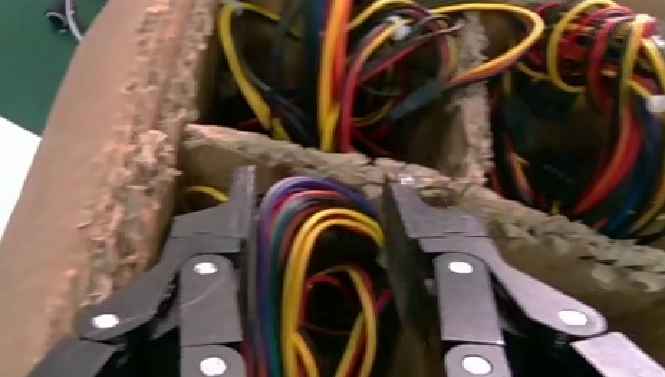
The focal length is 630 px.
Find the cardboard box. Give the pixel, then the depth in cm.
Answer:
(127,159), 15.5 cm

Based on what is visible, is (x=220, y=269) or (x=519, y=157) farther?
(x=519, y=157)

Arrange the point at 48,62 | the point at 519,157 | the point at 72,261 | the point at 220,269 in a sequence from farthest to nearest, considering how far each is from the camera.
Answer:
1. the point at 48,62
2. the point at 519,157
3. the point at 72,261
4. the point at 220,269

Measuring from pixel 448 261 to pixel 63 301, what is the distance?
85 millimetres

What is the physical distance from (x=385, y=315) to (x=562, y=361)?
0.389 ft

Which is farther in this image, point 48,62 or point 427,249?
point 48,62

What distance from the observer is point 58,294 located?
0.449ft

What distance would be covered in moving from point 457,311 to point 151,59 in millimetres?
115

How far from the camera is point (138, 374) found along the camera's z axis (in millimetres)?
91

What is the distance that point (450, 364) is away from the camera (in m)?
0.083

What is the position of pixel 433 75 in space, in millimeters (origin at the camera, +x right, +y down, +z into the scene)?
(33, -38, 215)

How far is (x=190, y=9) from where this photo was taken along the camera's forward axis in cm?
18.9

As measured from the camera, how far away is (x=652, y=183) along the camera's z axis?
18.7cm

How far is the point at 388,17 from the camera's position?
0.673ft

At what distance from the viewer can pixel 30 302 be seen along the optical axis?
0.489 feet

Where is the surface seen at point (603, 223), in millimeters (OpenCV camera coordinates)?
(84, 11, 202)

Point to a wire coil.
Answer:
(321, 304)

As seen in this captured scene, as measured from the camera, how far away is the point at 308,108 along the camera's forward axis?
0.200 m

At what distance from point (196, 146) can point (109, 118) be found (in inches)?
1.29
